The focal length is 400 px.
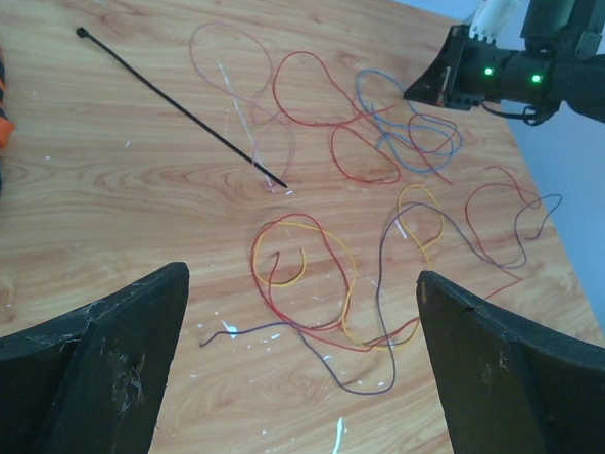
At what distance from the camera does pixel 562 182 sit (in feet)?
2.431

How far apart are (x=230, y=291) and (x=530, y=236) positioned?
52.5cm

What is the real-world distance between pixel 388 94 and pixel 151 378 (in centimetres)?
55.4

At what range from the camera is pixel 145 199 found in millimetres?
349

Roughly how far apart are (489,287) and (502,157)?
265 mm

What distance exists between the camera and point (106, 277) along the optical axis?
0.311 metres

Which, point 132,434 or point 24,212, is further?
point 24,212

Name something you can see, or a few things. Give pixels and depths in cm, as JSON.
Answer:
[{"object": "thin dark strip", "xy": [183, 107], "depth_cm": 40.0}]

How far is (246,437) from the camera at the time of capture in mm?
322

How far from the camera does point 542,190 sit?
0.773 m

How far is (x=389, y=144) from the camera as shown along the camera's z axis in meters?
0.546

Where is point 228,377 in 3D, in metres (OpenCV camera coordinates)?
(-0.062, 0.125, 0.331)

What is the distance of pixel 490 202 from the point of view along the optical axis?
2.033 feet

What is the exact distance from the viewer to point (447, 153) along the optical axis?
1.994ft

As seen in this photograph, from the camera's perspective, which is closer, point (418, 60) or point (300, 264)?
point (300, 264)

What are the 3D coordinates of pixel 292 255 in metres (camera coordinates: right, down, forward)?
(-0.010, 0.028, 0.405)

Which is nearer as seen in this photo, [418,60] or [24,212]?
[24,212]

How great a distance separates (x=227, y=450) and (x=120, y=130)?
0.943 ft
